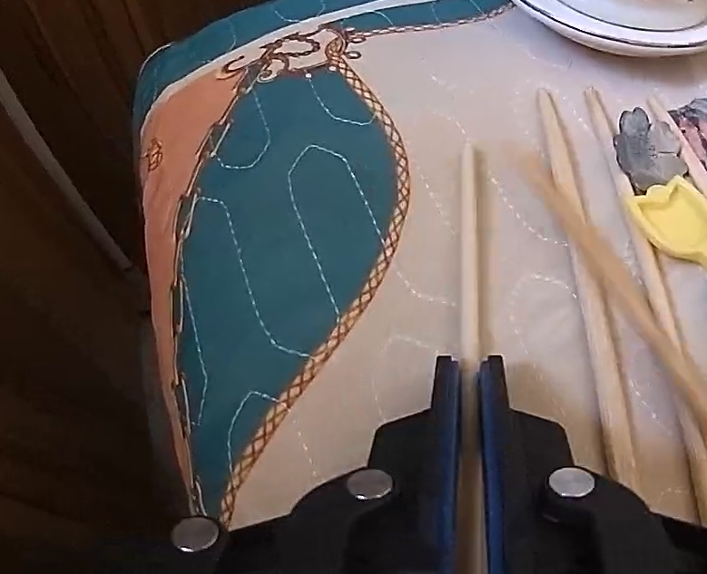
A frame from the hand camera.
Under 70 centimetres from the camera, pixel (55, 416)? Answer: yes
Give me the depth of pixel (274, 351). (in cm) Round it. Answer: around 14 centimetres
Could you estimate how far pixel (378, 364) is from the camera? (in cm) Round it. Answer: around 13 centimetres
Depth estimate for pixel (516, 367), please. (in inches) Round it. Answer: around 5 inches
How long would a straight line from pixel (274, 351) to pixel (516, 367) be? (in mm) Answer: around 59 millimetres
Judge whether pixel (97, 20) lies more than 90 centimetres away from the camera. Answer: no
